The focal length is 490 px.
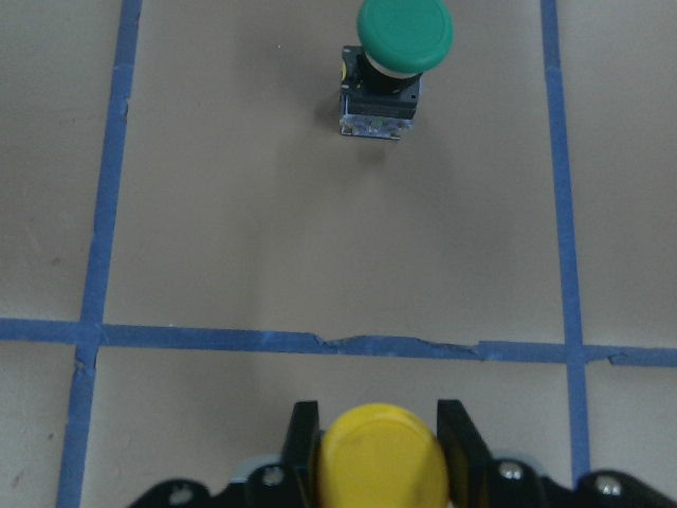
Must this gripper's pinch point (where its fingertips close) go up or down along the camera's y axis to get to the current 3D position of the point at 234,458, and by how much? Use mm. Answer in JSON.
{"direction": "down", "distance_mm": 36}

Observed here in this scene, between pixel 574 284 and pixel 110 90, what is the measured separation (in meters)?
0.260

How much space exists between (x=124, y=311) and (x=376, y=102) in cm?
15.3

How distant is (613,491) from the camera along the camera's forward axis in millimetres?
101

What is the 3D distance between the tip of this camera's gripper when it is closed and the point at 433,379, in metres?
0.088

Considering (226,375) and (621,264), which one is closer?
(226,375)

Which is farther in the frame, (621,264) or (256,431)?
(621,264)

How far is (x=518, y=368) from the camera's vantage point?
248 mm

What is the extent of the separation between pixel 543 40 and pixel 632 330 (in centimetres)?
16.9

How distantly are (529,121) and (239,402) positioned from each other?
213 mm

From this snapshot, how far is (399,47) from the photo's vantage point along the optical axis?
18.9 centimetres

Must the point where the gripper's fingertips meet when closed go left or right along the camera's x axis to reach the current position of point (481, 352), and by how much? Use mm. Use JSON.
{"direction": "right", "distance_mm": 59}

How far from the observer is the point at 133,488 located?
0.714ft

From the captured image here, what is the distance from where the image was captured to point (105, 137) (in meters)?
0.244

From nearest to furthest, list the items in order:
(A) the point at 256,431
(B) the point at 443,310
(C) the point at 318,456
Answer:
(C) the point at 318,456, (A) the point at 256,431, (B) the point at 443,310

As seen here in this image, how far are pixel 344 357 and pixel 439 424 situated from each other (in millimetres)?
90

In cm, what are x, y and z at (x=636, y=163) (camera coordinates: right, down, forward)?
(16.7, -5.1, 27.6)

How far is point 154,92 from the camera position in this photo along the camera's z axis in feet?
0.825

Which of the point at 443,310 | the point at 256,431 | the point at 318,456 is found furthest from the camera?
the point at 443,310

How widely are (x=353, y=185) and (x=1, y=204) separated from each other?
0.170m

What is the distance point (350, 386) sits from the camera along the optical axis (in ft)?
0.776

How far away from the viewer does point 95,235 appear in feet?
0.772

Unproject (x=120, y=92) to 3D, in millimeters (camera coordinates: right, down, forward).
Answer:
(-112, -82, 249)

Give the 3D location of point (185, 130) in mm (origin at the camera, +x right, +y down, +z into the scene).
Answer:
(-79, -63, 250)

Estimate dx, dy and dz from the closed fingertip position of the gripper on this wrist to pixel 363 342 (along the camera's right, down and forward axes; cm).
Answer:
(-0.1, -1.4, 8.1)

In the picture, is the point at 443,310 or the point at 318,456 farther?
the point at 443,310

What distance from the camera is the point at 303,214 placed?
24.9 cm
